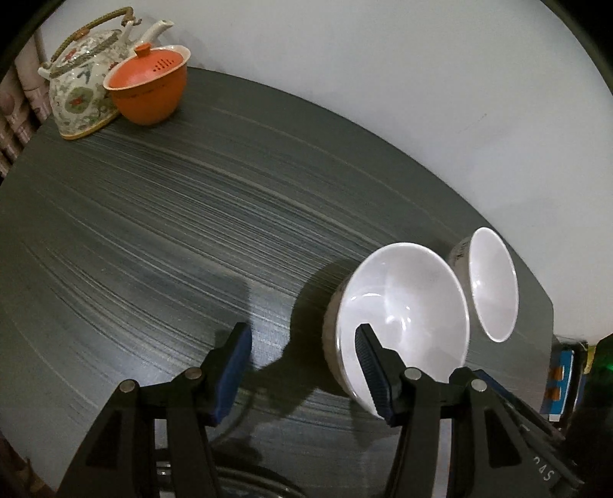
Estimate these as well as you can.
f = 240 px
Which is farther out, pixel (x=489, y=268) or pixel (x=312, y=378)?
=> pixel (x=489, y=268)
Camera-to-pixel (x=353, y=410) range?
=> 0.156 metres
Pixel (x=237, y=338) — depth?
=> 0.095 metres
